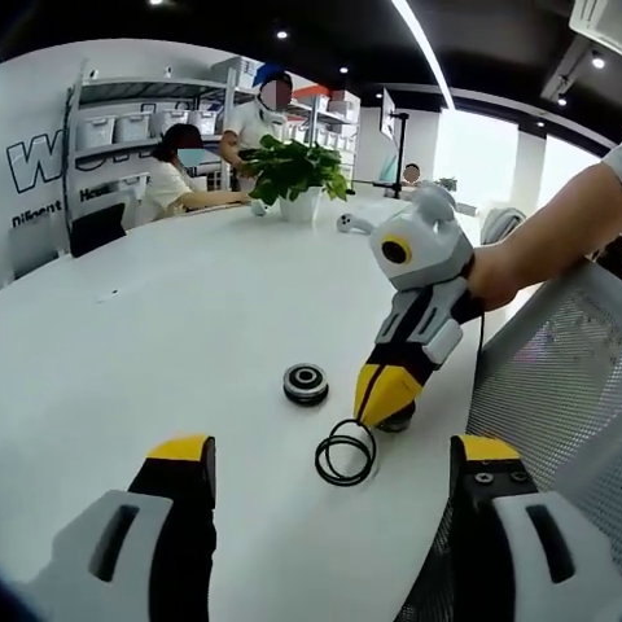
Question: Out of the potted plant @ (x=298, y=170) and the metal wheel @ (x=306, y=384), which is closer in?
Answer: metal wheel

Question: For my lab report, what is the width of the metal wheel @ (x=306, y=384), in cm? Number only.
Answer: 4.2

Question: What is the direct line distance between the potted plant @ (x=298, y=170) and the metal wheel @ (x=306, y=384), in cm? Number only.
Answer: 72.2

